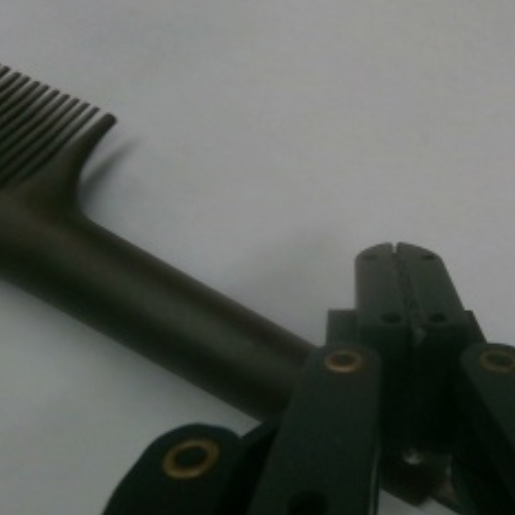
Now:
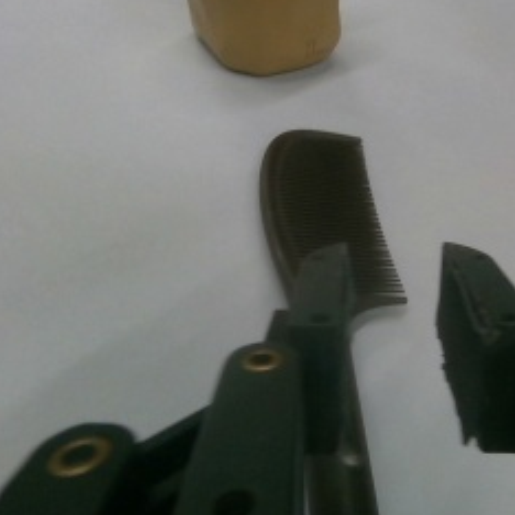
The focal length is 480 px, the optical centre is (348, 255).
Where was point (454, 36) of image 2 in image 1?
out of view
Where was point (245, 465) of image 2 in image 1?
on the gripper
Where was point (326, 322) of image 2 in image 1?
on the gripper
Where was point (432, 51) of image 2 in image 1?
out of view
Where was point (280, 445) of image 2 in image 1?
on the gripper
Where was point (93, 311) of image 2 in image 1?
out of view
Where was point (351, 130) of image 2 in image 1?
out of view
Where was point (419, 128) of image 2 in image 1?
out of view
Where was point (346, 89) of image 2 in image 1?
out of view
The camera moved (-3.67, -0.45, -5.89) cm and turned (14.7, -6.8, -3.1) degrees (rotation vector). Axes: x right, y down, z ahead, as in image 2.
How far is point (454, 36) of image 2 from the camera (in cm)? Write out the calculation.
Same point in image 1: out of view, so can't triangulate
Depth ≈ 35.1 cm
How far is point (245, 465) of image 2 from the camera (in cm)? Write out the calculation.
Same point in image 1: it moves with the camera, so can't triangulate
Depth ≈ 5.2 cm
